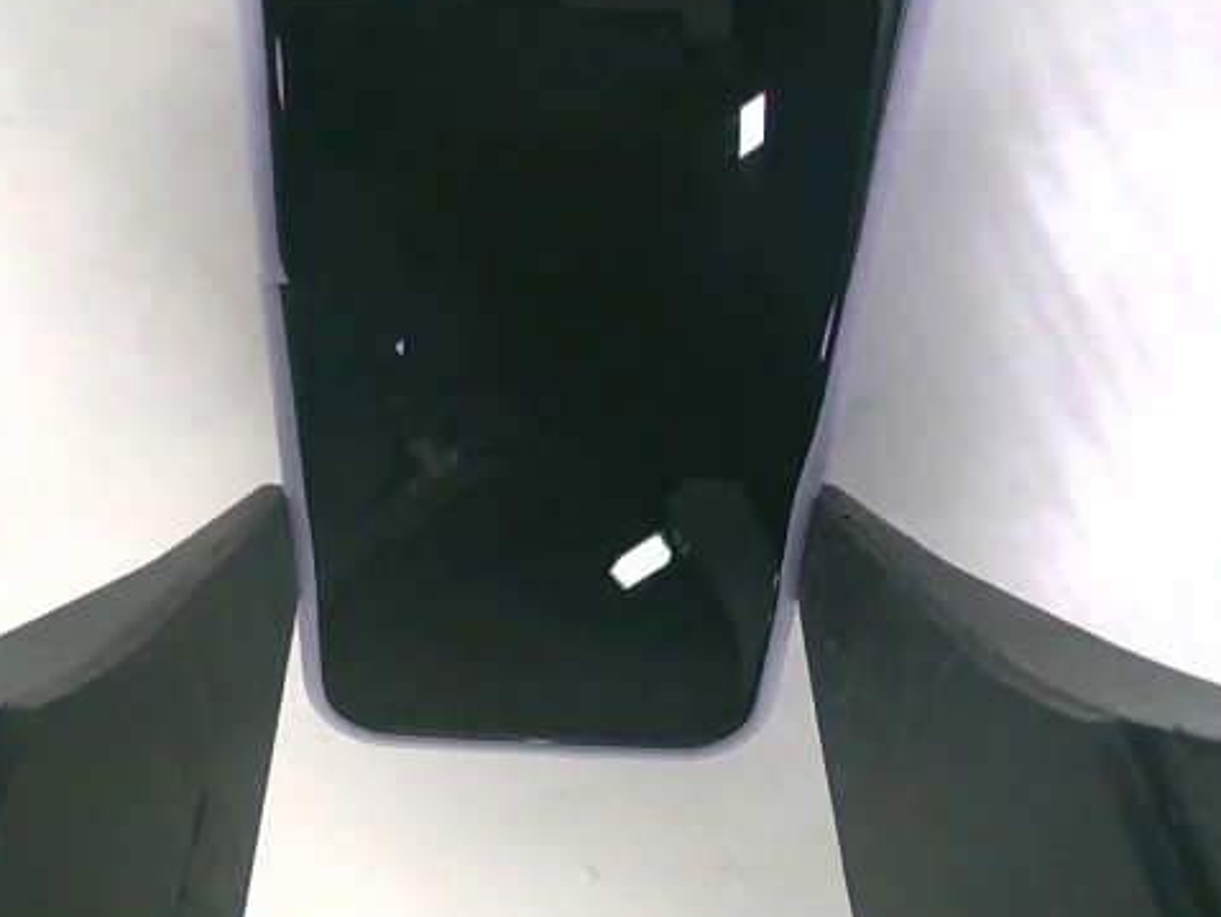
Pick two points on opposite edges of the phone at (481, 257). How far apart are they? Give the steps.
Actual size ≈ 7.0 cm
Opposite edges: (261, 257), (856, 257)
Size in pixels = 856 − 261 = 595 px
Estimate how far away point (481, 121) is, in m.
0.11
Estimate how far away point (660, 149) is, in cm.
11.0
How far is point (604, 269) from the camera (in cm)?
11.7
